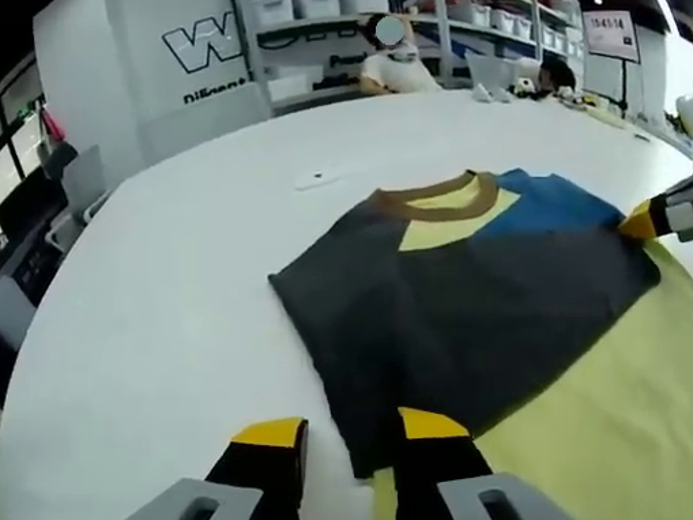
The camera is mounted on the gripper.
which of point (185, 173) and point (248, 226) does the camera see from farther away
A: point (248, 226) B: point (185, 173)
B: point (185, 173)

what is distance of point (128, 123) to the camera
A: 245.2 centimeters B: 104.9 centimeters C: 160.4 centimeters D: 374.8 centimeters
C: 160.4 centimeters

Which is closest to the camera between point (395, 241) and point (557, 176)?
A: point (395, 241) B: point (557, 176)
A: point (395, 241)

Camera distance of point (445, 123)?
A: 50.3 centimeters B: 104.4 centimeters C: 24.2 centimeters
A: 50.3 centimeters

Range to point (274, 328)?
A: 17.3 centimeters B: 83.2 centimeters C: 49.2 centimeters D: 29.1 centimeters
A: 17.3 centimeters

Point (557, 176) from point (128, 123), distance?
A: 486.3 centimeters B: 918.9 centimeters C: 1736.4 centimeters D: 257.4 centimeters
D: 257.4 centimeters

